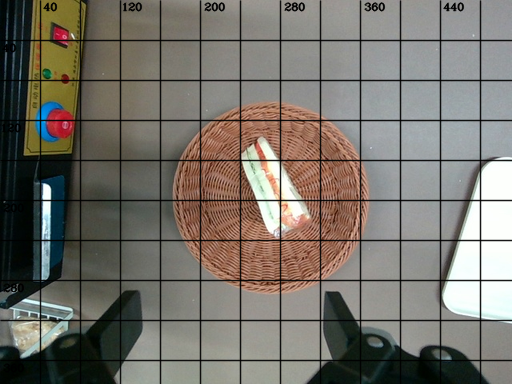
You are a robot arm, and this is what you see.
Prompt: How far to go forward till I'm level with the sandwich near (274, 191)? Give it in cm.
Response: 25.8cm.

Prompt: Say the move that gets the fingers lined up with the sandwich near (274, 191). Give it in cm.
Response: 3.6cm right; 1.6cm up.

